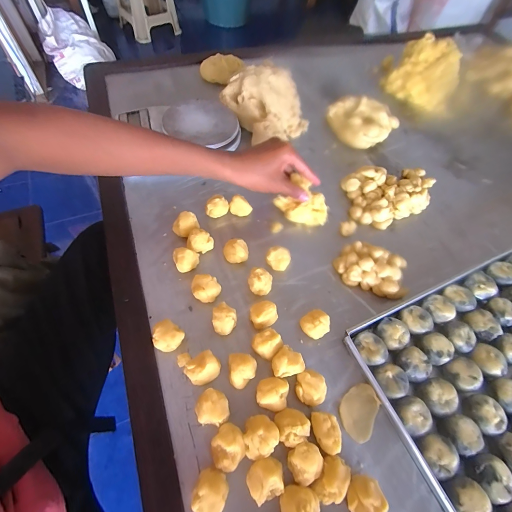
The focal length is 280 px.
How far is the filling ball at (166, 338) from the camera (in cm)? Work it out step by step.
Edges: (154, 326), (178, 346)
True size: about 3.8 cm
Apparent size = sqrt((178 - 154)^2 + (346 - 326)^2) = 31 px
Depth = focal length * true size / apparent size = 280 * 3.8 / 31 = 34.3 cm
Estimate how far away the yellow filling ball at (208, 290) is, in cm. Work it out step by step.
Edges: (191, 288), (221, 288)
True size: about 4.0 cm
Apparent size = 221 - 191 = 30 px
Depth = focal length * true size / apparent size = 280 * 4.0 / 30 = 37.3 cm
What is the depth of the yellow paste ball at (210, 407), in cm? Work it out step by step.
Edges: (212, 388), (212, 425)
True size: about 3.9 cm
Apparent size = 425 - 388 = 37 px
Depth = focal length * true size / apparent size = 280 * 3.9 / 37 = 29.5 cm
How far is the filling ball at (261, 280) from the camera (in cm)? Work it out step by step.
Edges: (259, 267), (259, 296)
True size: about 3.8 cm
Apparent size = 296 - 267 = 29 px
Depth = focal length * true size / apparent size = 280 * 3.8 / 29 = 36.7 cm
